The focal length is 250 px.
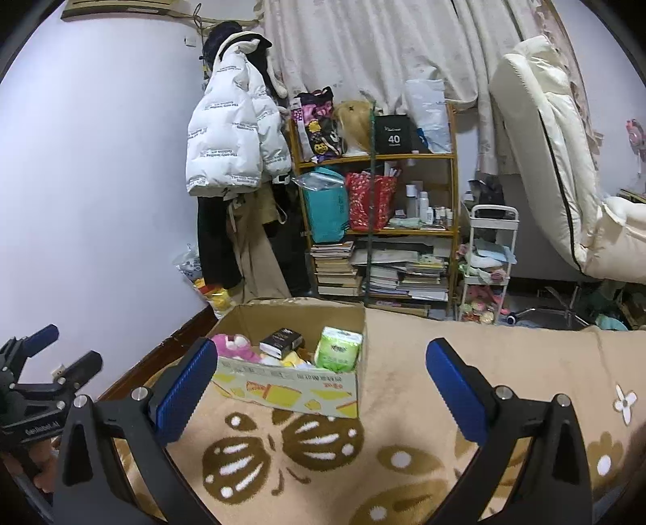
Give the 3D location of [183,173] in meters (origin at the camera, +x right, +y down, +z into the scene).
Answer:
(-0.730, -0.500, 1.107)

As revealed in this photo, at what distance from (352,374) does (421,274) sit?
3.014ft

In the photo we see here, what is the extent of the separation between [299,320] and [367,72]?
3.814 feet

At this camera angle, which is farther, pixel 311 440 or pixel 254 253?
pixel 254 253

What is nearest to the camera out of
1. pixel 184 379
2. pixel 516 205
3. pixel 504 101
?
pixel 184 379

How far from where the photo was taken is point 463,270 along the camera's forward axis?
864mm

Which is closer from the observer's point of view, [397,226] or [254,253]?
[397,226]

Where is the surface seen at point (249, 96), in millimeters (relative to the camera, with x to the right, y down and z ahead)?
(-290, -687, 795)

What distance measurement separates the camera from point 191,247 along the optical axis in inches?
46.67

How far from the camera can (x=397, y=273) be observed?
3.714ft

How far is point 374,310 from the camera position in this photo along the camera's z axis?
0.569m

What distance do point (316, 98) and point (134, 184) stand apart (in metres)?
0.907

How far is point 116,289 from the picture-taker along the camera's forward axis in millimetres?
850

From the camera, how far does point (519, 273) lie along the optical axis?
3.622ft

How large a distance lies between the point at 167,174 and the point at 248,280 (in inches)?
27.82

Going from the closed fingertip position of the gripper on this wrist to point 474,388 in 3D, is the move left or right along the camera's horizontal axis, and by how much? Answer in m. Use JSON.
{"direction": "right", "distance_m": 0.051}

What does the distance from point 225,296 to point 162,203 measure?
0.577 metres

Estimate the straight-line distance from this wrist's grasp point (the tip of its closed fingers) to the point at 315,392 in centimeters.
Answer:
21.4

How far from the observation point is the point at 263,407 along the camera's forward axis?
35.1 cm

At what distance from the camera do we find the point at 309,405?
31.7 centimetres

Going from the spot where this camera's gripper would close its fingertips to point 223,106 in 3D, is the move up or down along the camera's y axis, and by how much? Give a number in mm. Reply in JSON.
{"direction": "up", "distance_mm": 637}

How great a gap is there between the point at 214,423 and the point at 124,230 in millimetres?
1001

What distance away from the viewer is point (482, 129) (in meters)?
0.815

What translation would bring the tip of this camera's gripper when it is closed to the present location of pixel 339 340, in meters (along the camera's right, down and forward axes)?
(0.021, 0.057, 0.182)

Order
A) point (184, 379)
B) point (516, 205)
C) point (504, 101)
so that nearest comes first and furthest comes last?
point (184, 379) < point (504, 101) < point (516, 205)

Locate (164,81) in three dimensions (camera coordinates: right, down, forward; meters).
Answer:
(-0.838, -0.994, 0.840)
